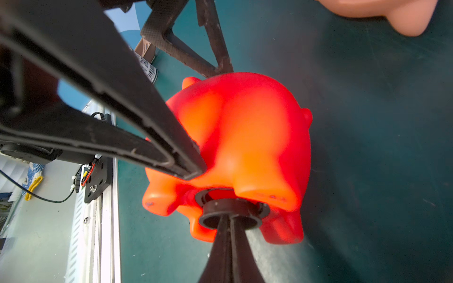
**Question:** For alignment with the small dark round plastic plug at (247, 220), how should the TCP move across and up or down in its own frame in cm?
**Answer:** right by 1.3 cm; up by 0.4 cm

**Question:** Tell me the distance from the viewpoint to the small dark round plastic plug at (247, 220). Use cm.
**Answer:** 9.4 cm

